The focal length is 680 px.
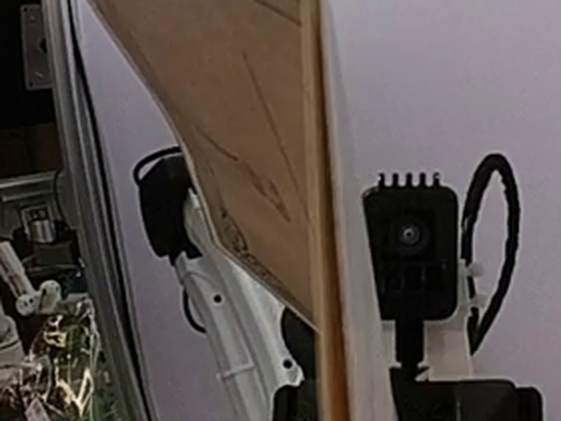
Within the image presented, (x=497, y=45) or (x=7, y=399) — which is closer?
(x=497, y=45)

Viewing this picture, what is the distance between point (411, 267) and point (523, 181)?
1.405ft

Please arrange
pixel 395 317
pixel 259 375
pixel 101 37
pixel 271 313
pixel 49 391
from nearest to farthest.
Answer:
pixel 395 317
pixel 271 313
pixel 259 375
pixel 101 37
pixel 49 391

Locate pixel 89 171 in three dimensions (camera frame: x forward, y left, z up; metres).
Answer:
(0.733, 0.210, 0.040)

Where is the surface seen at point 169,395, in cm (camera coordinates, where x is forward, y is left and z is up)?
(77.1, 13.1, -21.5)

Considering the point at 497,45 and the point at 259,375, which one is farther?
the point at 497,45

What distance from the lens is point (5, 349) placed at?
1273 millimetres

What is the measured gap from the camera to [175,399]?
0.77 m

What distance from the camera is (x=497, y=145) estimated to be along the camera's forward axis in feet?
2.07

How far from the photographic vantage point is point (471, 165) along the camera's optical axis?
639 millimetres

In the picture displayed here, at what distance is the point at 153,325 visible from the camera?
760mm

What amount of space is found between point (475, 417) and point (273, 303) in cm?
21.8

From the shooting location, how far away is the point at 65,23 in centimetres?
71.9

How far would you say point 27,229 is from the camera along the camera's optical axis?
38.84 inches

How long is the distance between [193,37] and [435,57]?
548 millimetres

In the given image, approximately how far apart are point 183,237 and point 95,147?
11.67 inches

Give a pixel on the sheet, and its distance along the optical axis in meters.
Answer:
(221, 57), 0.120 meters

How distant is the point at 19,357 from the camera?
1280mm
